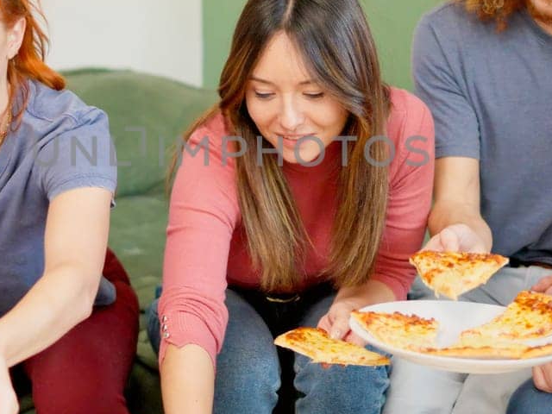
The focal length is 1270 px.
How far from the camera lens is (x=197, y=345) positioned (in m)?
1.85

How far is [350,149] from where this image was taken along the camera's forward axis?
213cm

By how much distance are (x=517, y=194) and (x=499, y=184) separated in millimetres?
40

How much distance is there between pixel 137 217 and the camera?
3.23m

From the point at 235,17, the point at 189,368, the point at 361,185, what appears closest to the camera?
the point at 189,368

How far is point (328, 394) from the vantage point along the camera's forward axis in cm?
213

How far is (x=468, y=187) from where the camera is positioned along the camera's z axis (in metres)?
2.46

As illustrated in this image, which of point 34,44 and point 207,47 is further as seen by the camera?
point 207,47

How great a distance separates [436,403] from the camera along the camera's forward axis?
2204 millimetres

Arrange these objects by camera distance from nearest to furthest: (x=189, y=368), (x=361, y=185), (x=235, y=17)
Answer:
(x=189, y=368), (x=361, y=185), (x=235, y=17)

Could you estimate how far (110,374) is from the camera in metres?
2.21

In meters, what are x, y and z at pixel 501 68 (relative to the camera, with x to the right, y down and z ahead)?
(0.44, -0.27, 2.50)

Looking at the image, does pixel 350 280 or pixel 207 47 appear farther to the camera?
pixel 207 47

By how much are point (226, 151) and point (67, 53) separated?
1.79 m

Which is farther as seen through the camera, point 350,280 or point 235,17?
point 235,17

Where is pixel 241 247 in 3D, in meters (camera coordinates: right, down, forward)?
(-0.06, 0.07, 2.24)

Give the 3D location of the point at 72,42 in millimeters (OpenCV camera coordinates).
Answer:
(-618, -497, 3798)

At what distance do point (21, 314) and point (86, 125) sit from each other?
40cm

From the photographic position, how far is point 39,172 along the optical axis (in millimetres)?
2090

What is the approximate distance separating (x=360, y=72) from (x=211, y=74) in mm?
2198

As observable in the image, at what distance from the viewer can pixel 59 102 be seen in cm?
216

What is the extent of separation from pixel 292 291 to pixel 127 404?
1.34ft

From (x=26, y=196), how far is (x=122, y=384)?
1.23ft
